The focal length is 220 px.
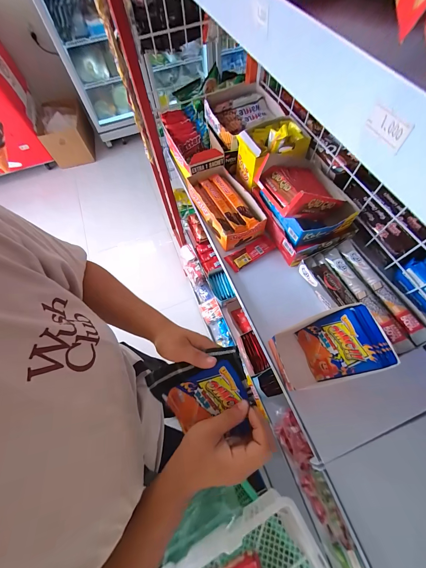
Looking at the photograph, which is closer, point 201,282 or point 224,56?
point 201,282

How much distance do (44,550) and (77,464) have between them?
0.049 meters

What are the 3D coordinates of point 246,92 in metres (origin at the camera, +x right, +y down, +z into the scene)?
(0.095, -0.534, 0.625)

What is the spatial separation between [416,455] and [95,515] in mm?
507

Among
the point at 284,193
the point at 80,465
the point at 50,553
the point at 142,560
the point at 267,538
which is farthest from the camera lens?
the point at 267,538

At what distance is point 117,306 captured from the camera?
371 millimetres

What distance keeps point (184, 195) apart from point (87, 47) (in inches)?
72.27

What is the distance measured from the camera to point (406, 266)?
0.431 meters

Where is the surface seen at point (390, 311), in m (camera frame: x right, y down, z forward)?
(0.342, 0.052, 0.431)

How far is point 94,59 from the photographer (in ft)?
6.053

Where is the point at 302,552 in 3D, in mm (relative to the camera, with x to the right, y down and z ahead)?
(231, 693, 578)

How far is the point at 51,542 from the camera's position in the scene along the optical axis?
159 millimetres

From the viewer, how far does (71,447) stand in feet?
0.650

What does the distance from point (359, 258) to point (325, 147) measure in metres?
0.273

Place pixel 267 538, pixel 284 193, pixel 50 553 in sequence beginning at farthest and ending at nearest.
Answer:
pixel 267 538 → pixel 284 193 → pixel 50 553

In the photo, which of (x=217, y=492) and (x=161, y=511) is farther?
(x=217, y=492)

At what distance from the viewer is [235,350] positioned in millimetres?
299

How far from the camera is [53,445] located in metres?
0.187

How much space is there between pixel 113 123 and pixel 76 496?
256.4 centimetres

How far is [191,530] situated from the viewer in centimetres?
62.9

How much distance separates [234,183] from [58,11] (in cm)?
249.7

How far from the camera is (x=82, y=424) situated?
0.214 meters
